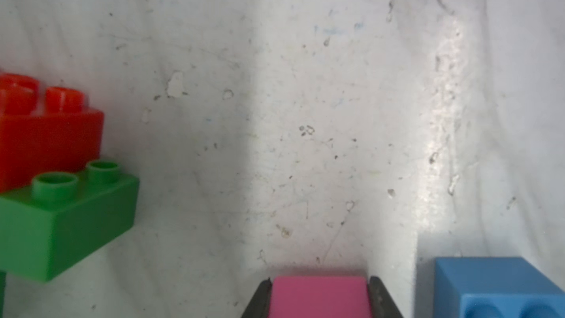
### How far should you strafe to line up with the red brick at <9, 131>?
Left 2.8in.

